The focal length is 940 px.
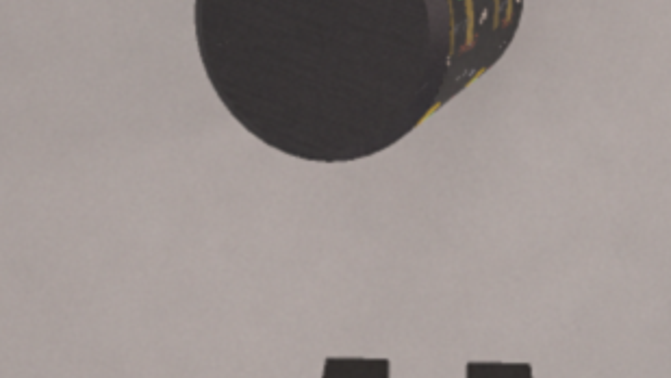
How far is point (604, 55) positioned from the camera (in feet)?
1.06

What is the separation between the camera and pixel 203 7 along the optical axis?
23.7 cm

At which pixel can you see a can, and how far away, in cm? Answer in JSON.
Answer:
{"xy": [352, 14], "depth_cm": 22.5}

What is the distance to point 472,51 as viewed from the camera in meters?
0.25

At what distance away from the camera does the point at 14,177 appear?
42.4 cm

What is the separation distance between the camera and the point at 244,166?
1.261 feet

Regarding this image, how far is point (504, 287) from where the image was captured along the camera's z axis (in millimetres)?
360

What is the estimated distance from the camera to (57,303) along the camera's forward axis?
0.43 metres
